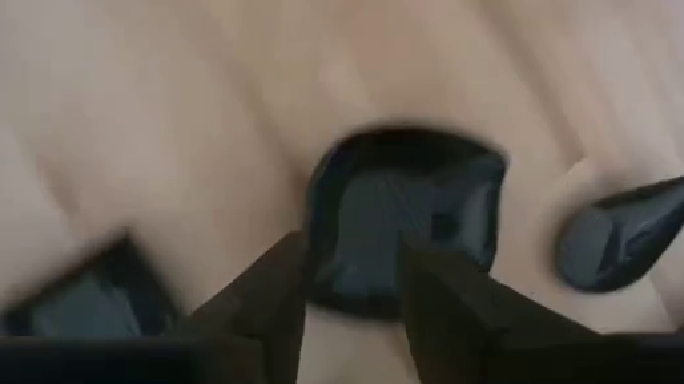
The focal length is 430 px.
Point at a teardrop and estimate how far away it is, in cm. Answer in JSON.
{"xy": [631, 231], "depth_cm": 22.2}
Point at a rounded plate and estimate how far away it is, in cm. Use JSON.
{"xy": [405, 219], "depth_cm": 18.1}
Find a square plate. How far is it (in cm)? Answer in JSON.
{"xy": [92, 298], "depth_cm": 16.6}
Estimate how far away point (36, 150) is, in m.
0.17
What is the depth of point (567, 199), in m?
0.23
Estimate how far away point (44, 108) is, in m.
0.17
